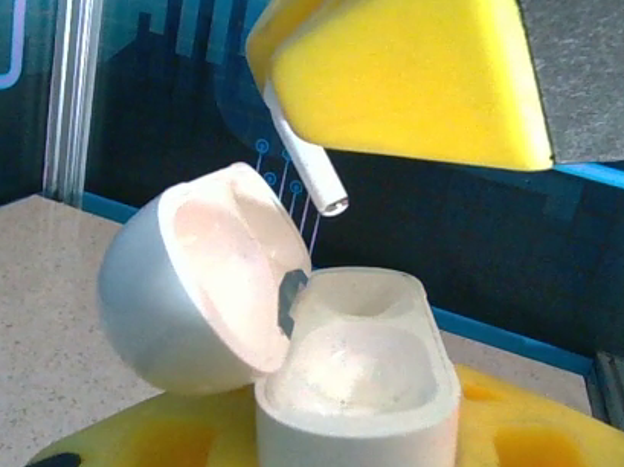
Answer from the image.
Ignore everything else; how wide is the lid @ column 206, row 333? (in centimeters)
roughly 2.2 centimeters
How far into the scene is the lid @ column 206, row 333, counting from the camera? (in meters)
roughly 0.056 meters
